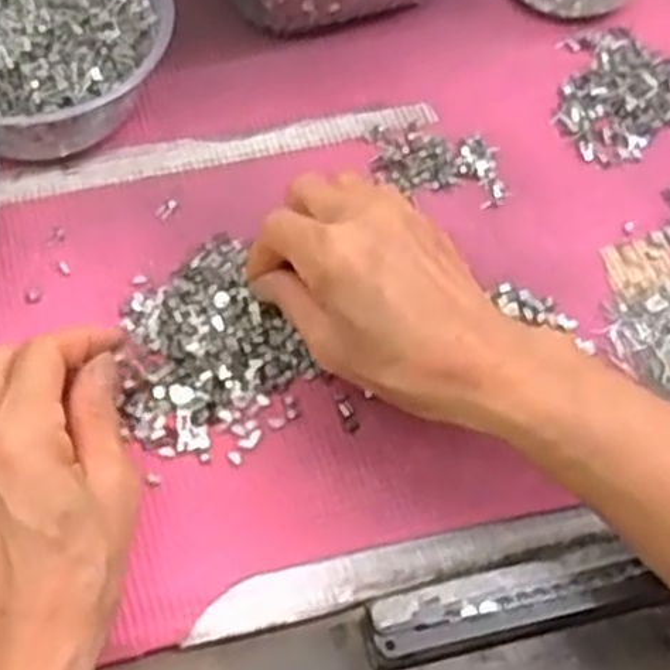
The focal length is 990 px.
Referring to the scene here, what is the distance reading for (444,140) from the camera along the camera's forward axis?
50.0 centimetres

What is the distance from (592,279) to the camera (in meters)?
0.477

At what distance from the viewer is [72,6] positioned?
0.450 m

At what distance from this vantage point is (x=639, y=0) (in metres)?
0.557

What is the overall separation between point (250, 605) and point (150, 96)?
0.261 m

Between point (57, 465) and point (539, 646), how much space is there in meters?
0.205

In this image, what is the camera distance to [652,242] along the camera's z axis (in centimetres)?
48.7

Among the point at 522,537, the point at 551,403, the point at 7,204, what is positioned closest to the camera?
the point at 551,403

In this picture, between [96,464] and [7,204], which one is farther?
[7,204]

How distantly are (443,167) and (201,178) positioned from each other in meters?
0.122

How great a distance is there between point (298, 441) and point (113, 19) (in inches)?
8.53

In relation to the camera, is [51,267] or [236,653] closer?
[236,653]

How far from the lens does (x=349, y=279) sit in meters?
0.372

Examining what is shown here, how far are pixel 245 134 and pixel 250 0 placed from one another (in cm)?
7.7

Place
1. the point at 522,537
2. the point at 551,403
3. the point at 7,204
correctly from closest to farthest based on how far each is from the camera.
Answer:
the point at 551,403
the point at 522,537
the point at 7,204

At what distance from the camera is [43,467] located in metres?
0.343

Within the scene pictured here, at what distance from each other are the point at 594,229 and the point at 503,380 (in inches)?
6.33

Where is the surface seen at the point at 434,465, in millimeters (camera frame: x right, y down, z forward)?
(41, 54, 424)

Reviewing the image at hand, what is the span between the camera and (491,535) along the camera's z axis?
16.36 inches

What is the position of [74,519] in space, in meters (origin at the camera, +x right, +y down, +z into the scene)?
(-0.091, 0.064, 0.346)

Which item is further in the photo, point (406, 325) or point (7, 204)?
point (7, 204)

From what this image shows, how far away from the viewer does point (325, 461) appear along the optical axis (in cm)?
42.3

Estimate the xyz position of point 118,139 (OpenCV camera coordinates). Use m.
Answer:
(-0.110, -0.100, 0.490)
